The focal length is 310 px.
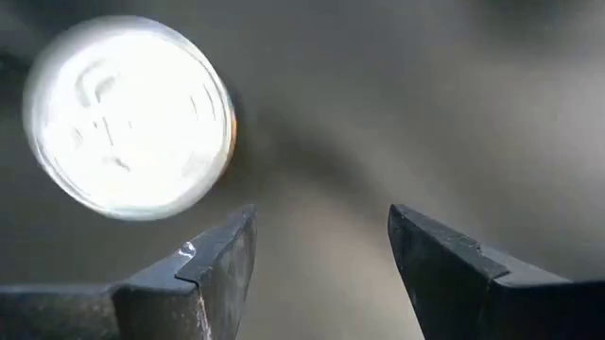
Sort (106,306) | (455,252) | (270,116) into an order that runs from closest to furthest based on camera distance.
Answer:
(106,306) → (455,252) → (270,116)

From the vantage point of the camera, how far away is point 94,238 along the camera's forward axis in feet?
0.573

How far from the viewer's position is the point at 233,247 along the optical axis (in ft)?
0.252

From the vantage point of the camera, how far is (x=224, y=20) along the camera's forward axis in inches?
6.63

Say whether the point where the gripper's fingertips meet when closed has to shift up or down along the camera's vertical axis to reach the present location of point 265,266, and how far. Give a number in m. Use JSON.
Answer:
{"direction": "down", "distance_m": 0.040}

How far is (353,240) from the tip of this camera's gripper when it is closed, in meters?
0.087

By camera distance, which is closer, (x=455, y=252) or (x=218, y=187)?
(x=455, y=252)

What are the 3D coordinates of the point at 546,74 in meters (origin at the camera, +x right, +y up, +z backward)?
(0.153, 0.060, -0.190)

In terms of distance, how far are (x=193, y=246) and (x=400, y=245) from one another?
0.061 metres

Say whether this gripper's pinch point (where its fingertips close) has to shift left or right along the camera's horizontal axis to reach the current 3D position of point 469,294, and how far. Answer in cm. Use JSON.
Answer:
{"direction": "right", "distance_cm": 2.5}

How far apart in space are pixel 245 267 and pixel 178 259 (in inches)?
1.00

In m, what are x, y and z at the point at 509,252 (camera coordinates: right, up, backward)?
(0.137, -0.054, -0.201)

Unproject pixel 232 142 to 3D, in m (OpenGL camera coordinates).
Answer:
(-0.039, 0.016, -0.172)

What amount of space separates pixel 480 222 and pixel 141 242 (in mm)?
209

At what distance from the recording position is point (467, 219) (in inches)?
7.70

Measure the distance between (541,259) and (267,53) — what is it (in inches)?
8.71

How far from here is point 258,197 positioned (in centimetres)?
18.1

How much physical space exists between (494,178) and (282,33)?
0.159 m

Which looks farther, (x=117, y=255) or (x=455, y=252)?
(x=117, y=255)

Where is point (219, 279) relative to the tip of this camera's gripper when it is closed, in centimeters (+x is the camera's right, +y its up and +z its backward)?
(-2.9, -0.6, 4.0)

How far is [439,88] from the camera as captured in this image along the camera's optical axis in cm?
18.5

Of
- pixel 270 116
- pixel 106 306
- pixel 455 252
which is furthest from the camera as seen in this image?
pixel 270 116

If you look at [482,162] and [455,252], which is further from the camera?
[482,162]

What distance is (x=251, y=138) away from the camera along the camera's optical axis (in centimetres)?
17.7

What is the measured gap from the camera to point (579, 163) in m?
0.199

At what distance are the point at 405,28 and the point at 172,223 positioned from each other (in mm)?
176

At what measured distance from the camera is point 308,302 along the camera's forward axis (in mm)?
191
